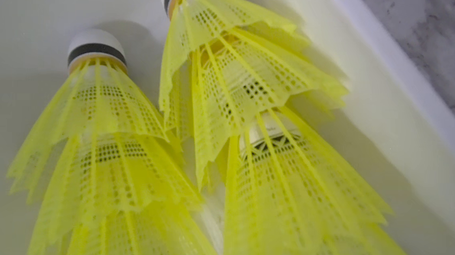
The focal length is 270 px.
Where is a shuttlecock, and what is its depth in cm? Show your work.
Pixel: (233, 70)
Endpoints: (159, 94), (285, 18)
Size in the image = √((285 - 159)² + (94 - 18)²) = 147 px
Actual size ≈ 5.5 cm
Distance = focal length × actual size / size in the image = 270 × 5.5 / 147 = 10.1 cm
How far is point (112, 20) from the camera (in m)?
0.142
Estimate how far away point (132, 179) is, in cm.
9.7
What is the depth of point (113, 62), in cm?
12.5
